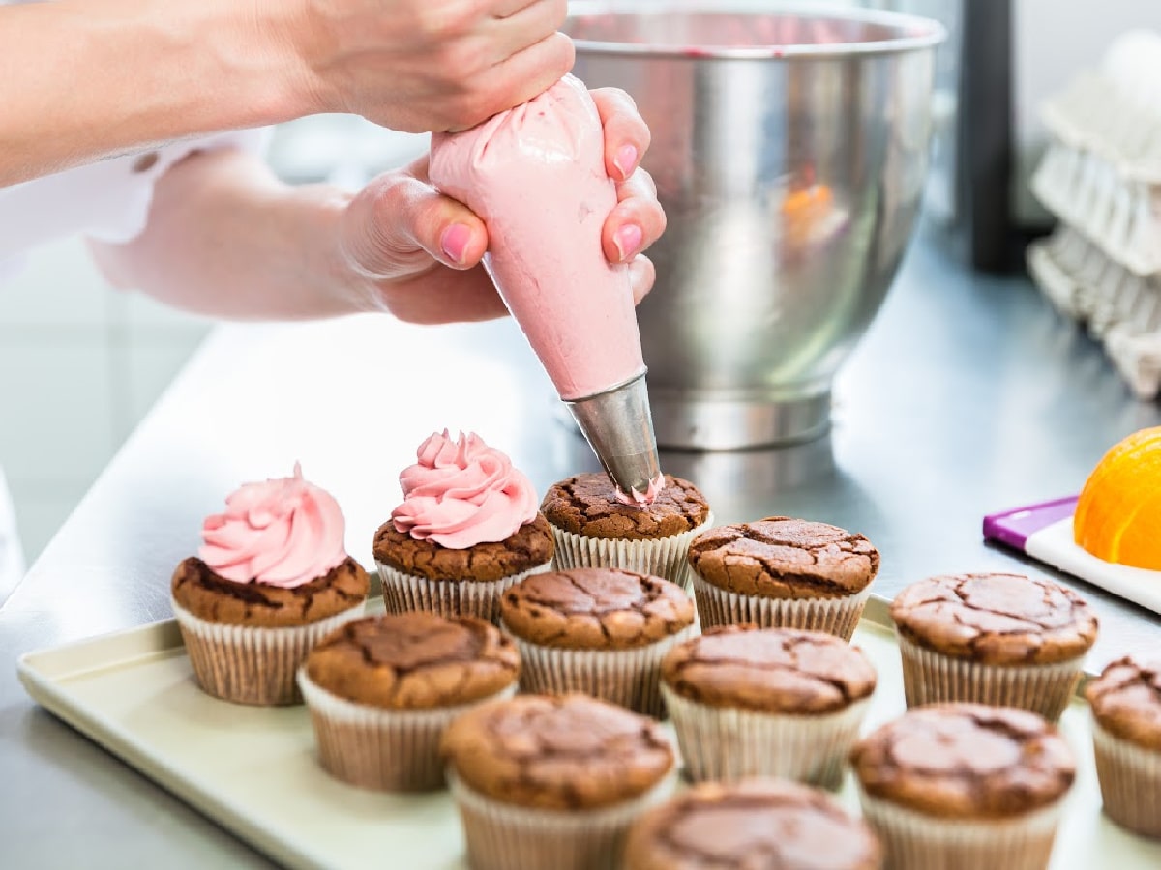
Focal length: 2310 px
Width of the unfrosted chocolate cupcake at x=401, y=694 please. 7.0 cm
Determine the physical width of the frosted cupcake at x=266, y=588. 6.0 cm
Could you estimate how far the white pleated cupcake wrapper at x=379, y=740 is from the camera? 75.5 cm
